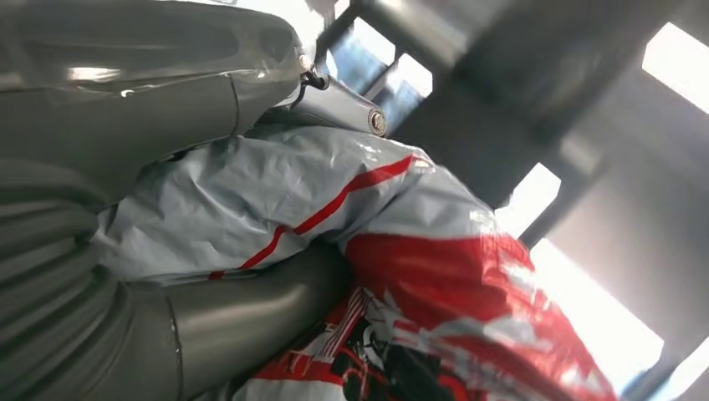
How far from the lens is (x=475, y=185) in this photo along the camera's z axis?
343 millimetres
